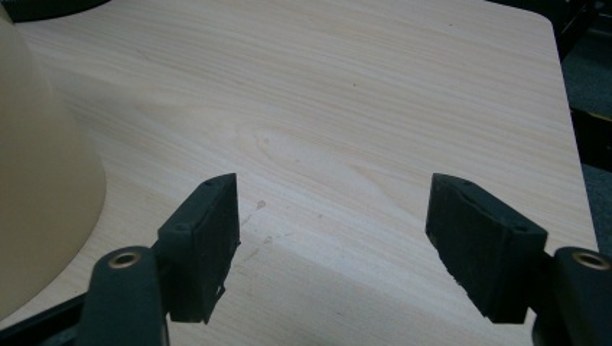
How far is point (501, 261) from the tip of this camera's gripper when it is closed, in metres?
0.057

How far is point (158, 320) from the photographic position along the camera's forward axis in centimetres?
4.9

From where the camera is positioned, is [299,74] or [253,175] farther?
[299,74]

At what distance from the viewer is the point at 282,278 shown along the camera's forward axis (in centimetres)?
15.4

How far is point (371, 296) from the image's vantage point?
0.152 m

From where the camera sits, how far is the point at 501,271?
7.0cm

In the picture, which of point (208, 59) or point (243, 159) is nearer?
point (243, 159)

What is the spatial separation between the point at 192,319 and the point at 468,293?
0.069 m

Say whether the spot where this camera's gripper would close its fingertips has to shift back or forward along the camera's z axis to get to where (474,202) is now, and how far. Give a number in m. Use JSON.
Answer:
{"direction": "back", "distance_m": 0.032}

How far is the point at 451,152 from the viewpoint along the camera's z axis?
0.713 ft

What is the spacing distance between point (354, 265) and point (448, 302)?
48 mm

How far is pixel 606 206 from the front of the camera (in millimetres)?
1073

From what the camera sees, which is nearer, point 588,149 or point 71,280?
point 71,280

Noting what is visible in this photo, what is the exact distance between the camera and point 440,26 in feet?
1.097

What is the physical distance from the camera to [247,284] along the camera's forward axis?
15.0 cm

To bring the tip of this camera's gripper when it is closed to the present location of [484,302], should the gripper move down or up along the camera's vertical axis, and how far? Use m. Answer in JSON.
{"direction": "down", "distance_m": 0.025}

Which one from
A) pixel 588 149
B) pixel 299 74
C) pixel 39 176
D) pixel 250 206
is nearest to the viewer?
pixel 39 176

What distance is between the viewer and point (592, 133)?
1.295 meters

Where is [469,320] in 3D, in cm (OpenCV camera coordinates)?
(7.8, 7.0, 14.8)

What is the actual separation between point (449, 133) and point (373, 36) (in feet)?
0.449

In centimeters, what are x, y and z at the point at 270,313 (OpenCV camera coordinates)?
(-1.6, 6.5, 14.3)

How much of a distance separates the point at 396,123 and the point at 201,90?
0.148 meters

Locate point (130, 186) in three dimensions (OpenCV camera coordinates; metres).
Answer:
(-0.100, 0.008, 0.180)

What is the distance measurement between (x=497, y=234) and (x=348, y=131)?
0.518ft

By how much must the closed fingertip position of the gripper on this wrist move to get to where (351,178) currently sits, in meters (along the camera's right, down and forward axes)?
(0.020, -0.003, 0.084)

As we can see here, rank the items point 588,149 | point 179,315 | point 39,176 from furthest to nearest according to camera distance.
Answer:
point 588,149
point 39,176
point 179,315

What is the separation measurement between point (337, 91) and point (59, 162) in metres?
0.184
